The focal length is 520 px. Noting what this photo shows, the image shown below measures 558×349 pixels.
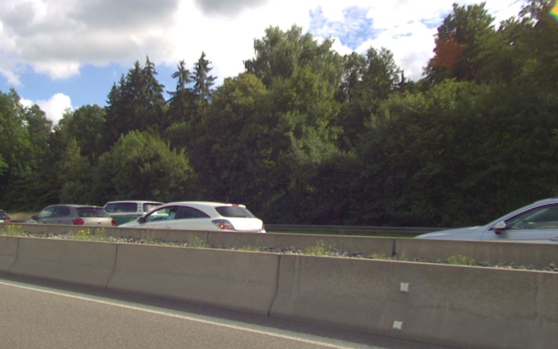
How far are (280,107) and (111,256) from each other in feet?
114

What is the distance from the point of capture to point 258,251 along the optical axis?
7.21m

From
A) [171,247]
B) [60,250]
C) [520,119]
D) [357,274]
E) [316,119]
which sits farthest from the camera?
[316,119]

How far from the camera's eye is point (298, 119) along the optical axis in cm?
4161

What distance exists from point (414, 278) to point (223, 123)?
4034cm

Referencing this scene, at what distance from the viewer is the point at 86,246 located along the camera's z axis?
9.44 meters

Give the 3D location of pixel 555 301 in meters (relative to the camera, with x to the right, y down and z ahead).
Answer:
(2.56, 1.16, 5.18)

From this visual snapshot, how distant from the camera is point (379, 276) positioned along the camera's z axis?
6170 millimetres

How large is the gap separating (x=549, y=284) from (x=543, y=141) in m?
32.3

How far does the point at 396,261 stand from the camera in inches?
240

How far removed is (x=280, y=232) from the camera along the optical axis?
8488 millimetres

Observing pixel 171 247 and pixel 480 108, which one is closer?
pixel 171 247

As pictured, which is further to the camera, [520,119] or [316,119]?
[316,119]

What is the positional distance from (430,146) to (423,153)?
182cm

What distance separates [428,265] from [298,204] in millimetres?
34512

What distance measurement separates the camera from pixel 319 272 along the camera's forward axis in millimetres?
6593

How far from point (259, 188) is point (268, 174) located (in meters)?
1.69

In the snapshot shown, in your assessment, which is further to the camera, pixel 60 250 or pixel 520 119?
pixel 520 119

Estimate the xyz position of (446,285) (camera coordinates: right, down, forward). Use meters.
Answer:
(1.76, 1.15, 5.74)

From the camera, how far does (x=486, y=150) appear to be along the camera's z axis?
106ft

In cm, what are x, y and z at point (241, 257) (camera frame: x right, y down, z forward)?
(-54, 114, 736)

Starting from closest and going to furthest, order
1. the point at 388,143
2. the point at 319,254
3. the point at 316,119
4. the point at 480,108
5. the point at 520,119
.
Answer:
1. the point at 319,254
2. the point at 520,119
3. the point at 480,108
4. the point at 388,143
5. the point at 316,119

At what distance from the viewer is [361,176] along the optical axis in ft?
122
